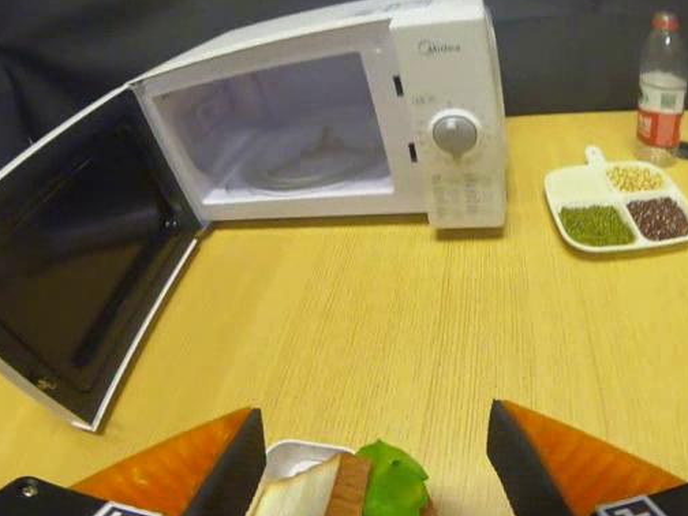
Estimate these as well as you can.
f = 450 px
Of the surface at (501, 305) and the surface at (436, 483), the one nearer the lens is the surface at (436, 483).
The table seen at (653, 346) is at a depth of 28.3 cm.
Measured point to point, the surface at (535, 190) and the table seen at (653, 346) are 27.0 cm apart.
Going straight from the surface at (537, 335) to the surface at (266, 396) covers 23.0 cm.
